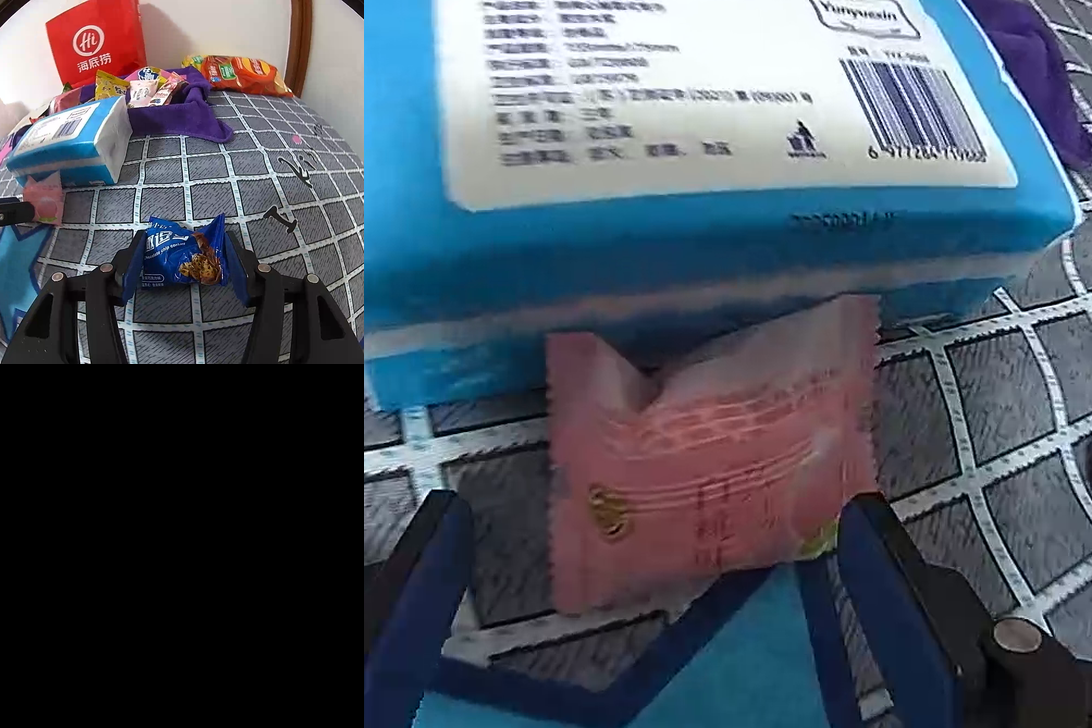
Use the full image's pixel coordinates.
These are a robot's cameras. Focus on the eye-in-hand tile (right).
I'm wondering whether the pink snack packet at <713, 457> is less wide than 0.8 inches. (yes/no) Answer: no
